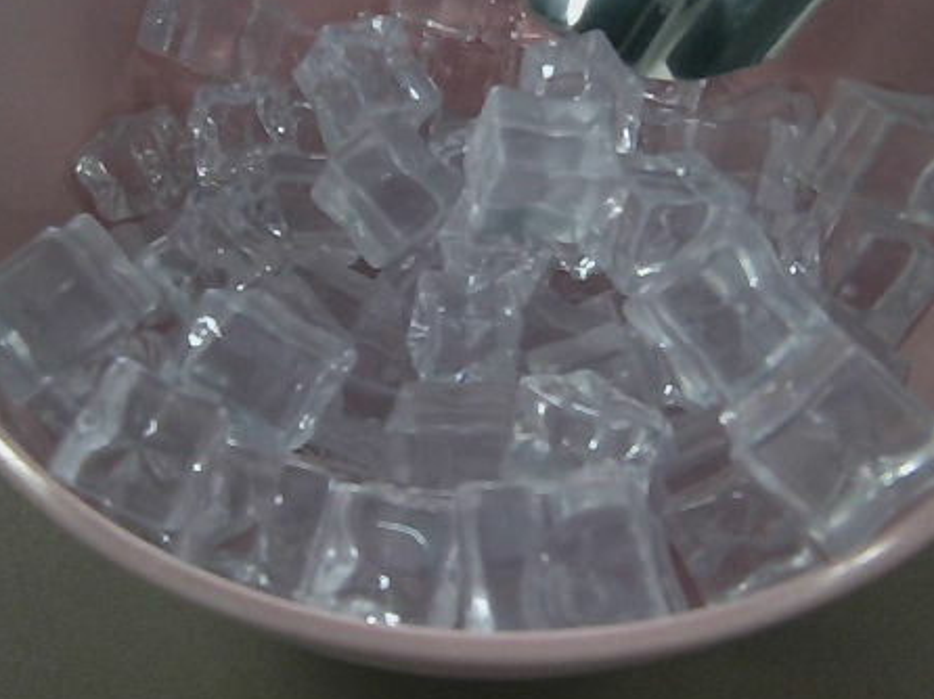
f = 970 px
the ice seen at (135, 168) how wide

24mm

